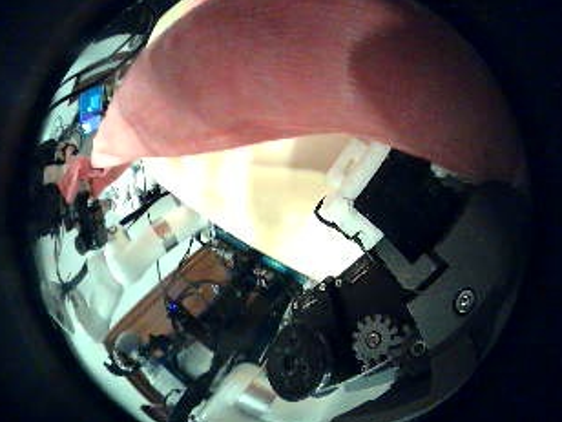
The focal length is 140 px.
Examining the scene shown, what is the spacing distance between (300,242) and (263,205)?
0.275 ft

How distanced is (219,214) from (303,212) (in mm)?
191

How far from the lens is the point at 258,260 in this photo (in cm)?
38.6

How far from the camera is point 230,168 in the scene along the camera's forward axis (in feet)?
0.689

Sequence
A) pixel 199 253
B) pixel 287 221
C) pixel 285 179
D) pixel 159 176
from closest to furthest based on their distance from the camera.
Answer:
pixel 285 179 < pixel 287 221 < pixel 159 176 < pixel 199 253

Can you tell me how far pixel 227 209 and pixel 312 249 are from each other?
179 mm

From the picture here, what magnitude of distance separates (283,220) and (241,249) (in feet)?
0.816

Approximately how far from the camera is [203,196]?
284 millimetres

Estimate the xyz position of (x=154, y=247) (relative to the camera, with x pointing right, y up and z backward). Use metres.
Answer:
(-0.313, -0.092, -0.254)

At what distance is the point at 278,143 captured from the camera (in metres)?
0.158

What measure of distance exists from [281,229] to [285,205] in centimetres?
4.6

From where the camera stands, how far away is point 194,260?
1.422 metres

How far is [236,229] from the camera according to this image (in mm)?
284

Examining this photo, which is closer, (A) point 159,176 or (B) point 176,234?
(B) point 176,234

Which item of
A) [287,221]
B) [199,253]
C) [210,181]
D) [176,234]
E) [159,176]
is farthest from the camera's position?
[199,253]

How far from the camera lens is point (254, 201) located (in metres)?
0.222

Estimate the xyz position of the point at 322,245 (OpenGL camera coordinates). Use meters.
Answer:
(0.064, -0.054, -0.205)

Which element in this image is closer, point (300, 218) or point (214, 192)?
point (300, 218)

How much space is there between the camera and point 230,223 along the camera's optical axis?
0.928ft

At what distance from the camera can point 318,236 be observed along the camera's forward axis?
20.0cm

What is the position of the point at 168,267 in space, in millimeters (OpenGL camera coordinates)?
(-1265, -649, -1204)

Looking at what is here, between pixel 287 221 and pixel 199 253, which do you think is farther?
pixel 199 253

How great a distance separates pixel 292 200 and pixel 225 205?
0.147 m
